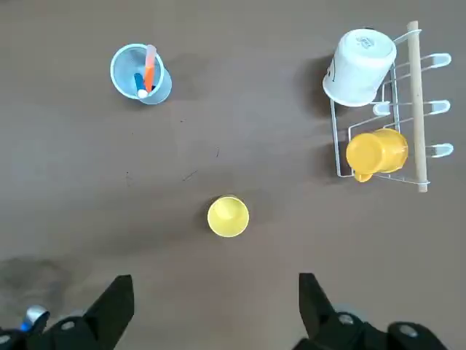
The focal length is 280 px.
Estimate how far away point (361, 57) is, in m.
0.41
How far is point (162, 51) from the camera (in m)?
0.56
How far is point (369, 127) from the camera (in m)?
0.58
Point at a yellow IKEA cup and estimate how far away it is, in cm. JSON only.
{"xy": [228, 216], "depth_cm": 56.9}
